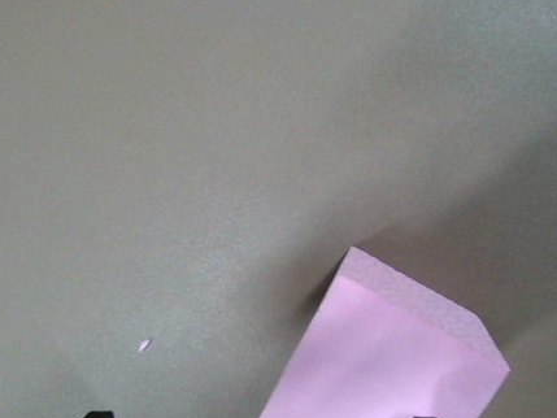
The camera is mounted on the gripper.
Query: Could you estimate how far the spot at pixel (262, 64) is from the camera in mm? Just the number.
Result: 215
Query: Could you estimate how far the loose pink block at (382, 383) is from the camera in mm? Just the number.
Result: 152
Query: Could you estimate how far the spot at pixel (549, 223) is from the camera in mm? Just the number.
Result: 195
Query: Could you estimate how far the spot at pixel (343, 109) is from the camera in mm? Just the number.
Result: 209
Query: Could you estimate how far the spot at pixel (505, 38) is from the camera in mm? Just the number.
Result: 195
